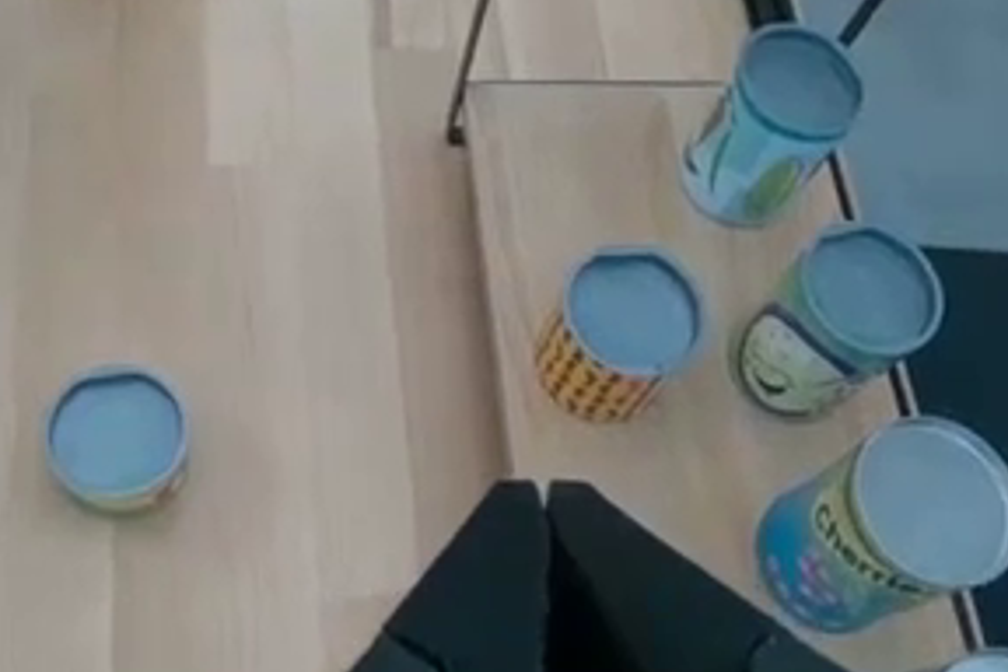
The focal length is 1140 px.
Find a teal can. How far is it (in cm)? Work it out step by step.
Pixel: (785, 113)
Endpoints: (718, 222), (825, 37)
Span in the image = sqrt((825 - 718)^2 + (222 - 37)^2) = 214 px
True span ≈ 10.2 cm
Distance = focal length * true span / span in the image = 1140 * 10.2 / 214 = 54.3 cm
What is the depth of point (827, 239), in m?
0.50
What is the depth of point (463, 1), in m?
0.69
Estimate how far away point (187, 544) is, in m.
0.53
